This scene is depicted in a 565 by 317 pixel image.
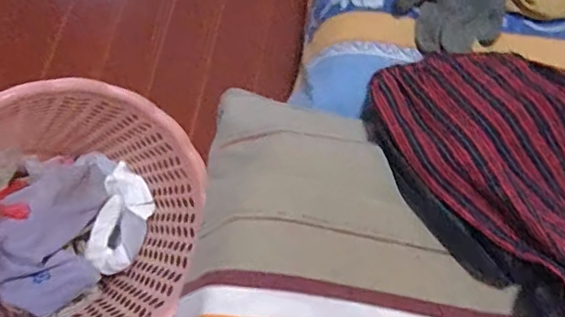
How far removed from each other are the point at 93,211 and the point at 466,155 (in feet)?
1.45

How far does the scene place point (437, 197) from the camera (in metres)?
0.47

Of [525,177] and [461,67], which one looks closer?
[525,177]

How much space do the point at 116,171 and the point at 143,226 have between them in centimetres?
7.8

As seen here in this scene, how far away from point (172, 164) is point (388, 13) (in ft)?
1.01

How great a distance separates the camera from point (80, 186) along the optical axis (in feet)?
2.08

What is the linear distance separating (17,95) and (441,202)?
402 mm

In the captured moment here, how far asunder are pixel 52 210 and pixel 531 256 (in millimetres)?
499

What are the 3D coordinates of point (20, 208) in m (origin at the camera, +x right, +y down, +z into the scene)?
(-0.290, 0.055, 0.580)

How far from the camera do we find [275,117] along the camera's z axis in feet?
1.71

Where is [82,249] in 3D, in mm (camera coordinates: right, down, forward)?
(-247, 112, 649)

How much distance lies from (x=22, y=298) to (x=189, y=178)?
22.4 centimetres

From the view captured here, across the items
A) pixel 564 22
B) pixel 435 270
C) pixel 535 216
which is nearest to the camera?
pixel 535 216

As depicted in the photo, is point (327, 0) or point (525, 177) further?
point (327, 0)

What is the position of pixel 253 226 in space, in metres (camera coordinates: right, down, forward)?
(-0.026, 0.060, 0.464)

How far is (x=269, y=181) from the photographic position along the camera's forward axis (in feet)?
1.58

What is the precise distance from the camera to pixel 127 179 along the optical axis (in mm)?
663

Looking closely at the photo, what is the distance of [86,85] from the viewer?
52.3 centimetres

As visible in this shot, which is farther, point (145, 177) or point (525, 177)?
point (145, 177)

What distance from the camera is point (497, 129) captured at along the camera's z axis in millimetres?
447

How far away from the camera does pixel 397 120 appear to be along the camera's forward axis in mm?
488

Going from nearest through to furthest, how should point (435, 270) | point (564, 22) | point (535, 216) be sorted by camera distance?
point (535, 216), point (435, 270), point (564, 22)

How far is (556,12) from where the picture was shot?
1.976 feet
